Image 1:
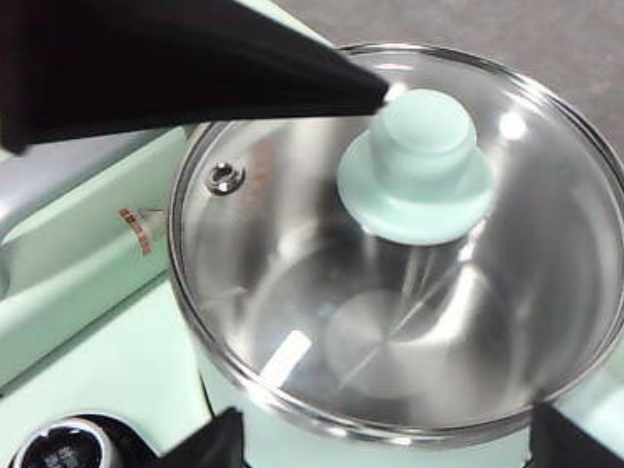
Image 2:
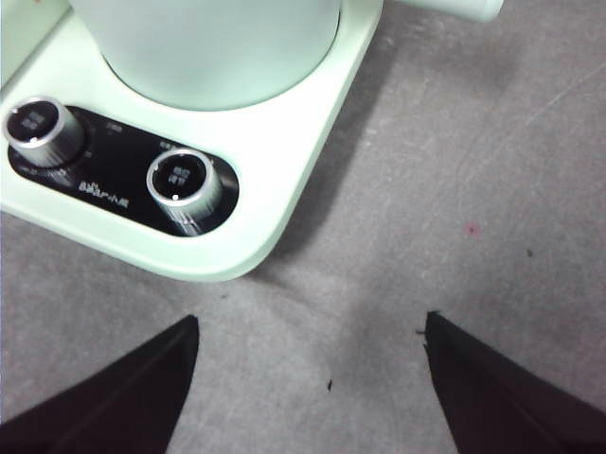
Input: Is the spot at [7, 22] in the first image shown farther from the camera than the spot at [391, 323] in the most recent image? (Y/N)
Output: N
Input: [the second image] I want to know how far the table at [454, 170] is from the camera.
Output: roughly 0.295 m
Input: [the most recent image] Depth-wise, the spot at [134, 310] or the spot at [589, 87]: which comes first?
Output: the spot at [134, 310]
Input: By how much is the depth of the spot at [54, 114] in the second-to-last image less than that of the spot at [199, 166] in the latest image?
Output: 0.055 m
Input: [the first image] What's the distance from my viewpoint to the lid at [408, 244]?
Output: roughly 0.236 m
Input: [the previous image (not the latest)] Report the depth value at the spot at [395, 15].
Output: roughly 0.535 m
